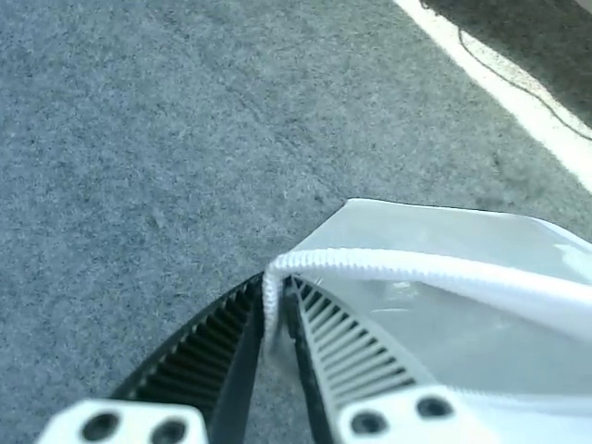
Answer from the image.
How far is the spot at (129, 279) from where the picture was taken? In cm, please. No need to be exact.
28 cm.
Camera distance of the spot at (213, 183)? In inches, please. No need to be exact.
12 in.
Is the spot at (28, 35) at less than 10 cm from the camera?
Nope.
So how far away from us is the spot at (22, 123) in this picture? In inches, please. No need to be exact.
12 in.
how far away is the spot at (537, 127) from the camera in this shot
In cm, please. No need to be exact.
34 cm.
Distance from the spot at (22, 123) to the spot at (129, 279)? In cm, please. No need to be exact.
14 cm.
